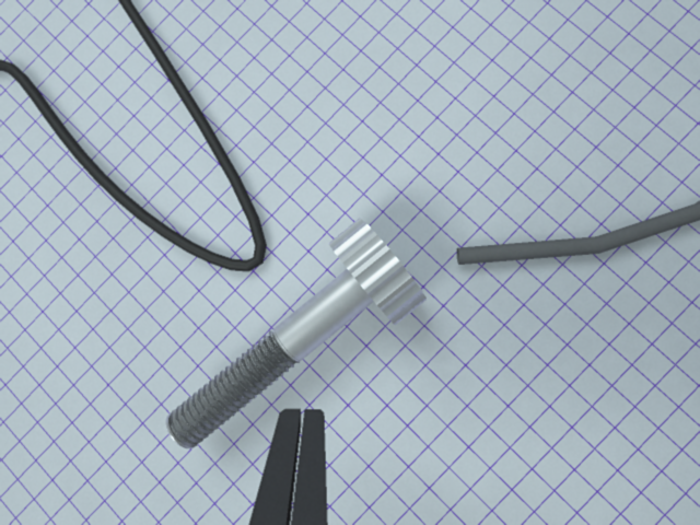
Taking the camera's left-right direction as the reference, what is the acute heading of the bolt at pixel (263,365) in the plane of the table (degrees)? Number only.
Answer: 39
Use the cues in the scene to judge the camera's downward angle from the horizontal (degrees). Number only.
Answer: 83
